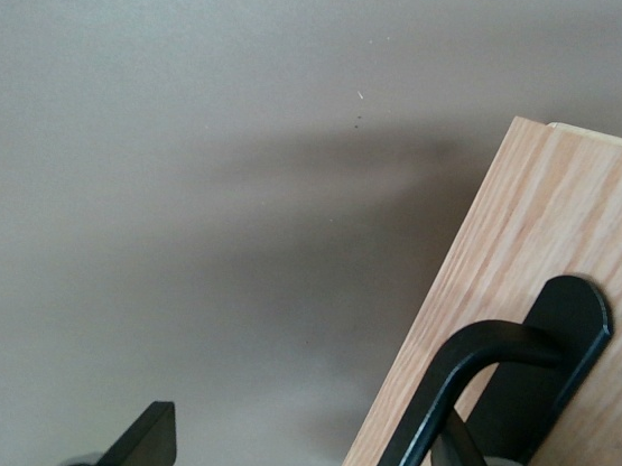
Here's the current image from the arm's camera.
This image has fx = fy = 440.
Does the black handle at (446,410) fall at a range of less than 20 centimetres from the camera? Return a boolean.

True

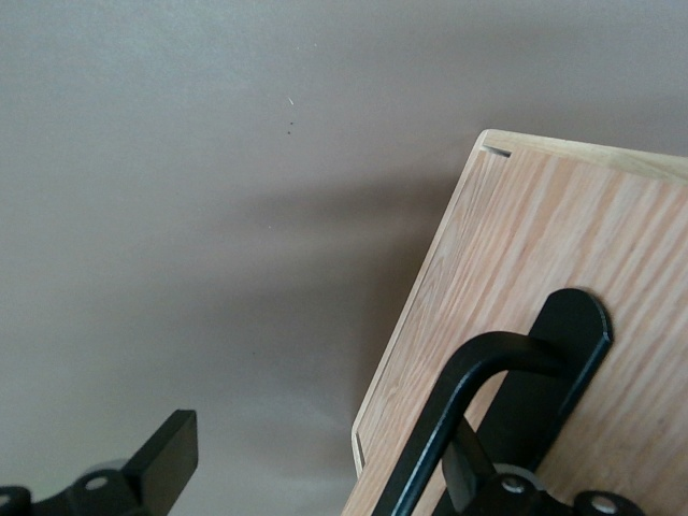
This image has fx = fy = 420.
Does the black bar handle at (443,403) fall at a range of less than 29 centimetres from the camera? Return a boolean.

True

